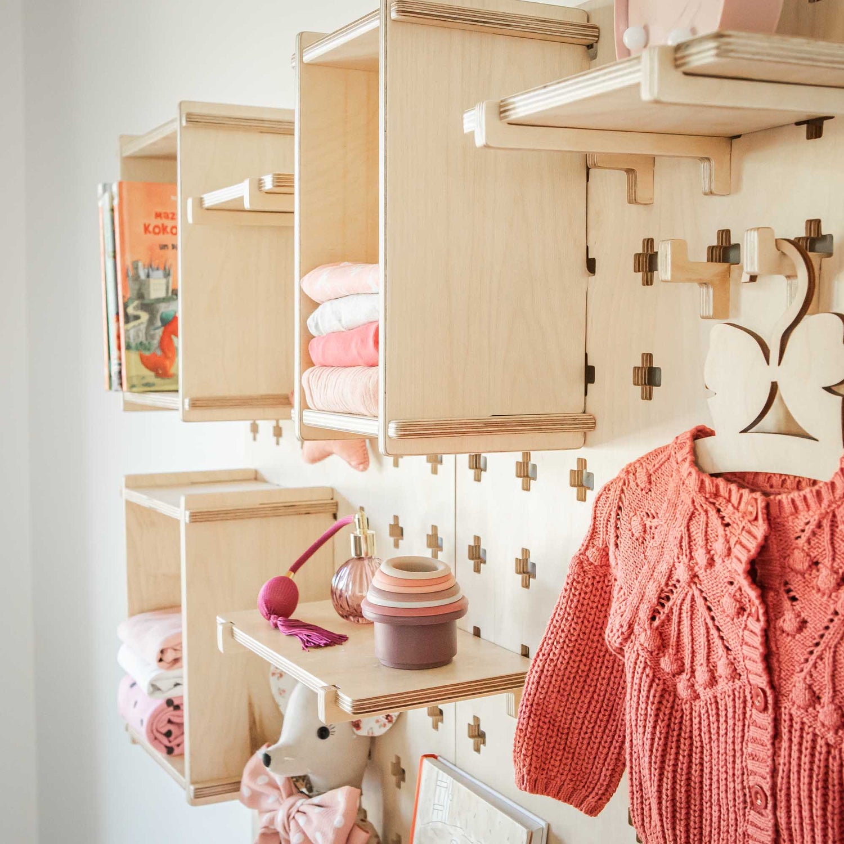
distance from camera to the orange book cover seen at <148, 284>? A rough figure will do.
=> 1.6 m
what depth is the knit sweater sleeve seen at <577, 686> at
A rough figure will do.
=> 1.1 m
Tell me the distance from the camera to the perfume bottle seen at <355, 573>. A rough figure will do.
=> 1.4 m
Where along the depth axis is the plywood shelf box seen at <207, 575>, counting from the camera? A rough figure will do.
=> 1.5 m
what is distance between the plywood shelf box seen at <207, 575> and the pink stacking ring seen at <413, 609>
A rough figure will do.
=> 0.4 m
